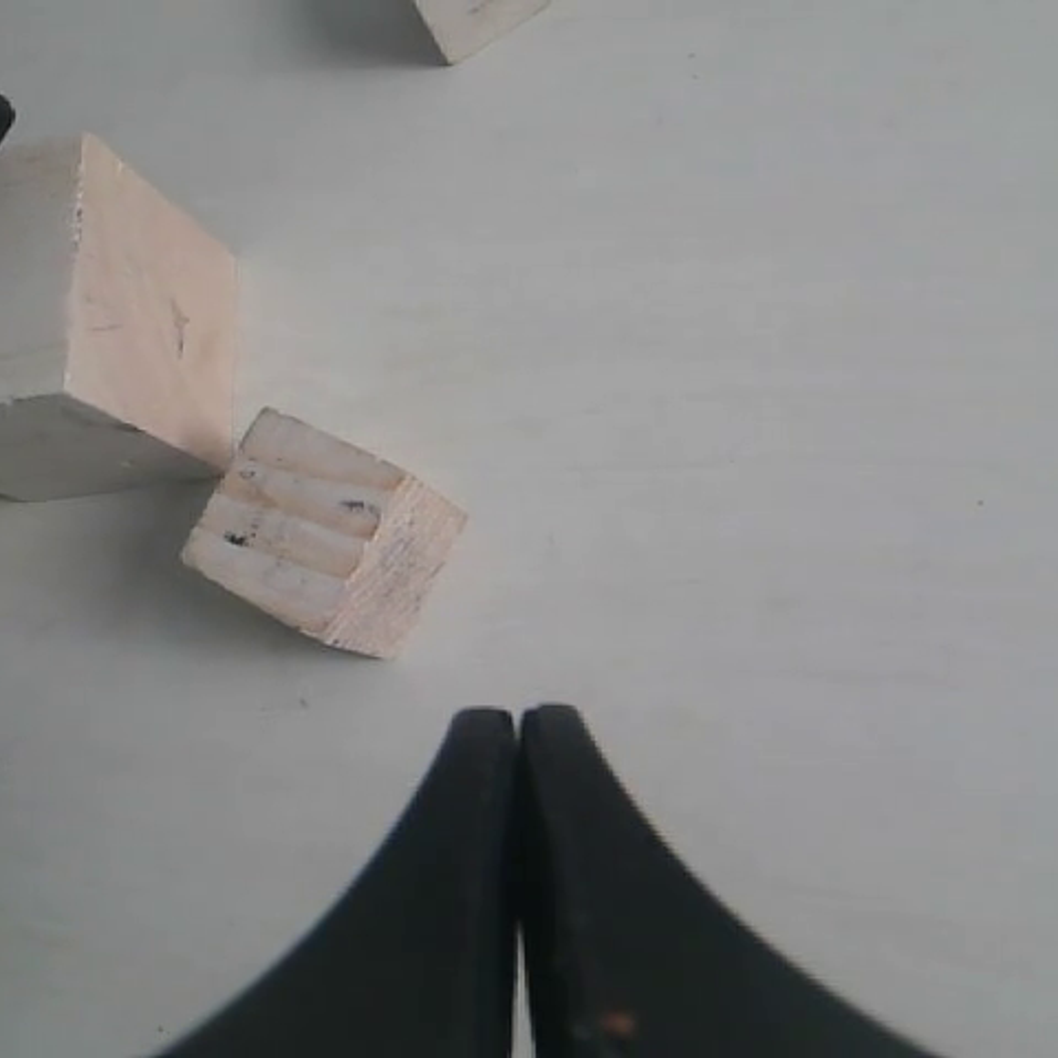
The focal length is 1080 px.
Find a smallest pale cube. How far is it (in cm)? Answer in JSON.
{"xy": [322, 534], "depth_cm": 28.6}
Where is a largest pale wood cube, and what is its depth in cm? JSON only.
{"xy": [38, 347], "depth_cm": 29.0}
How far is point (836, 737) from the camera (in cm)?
28.1
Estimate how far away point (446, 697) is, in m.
0.316
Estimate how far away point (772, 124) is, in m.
0.331
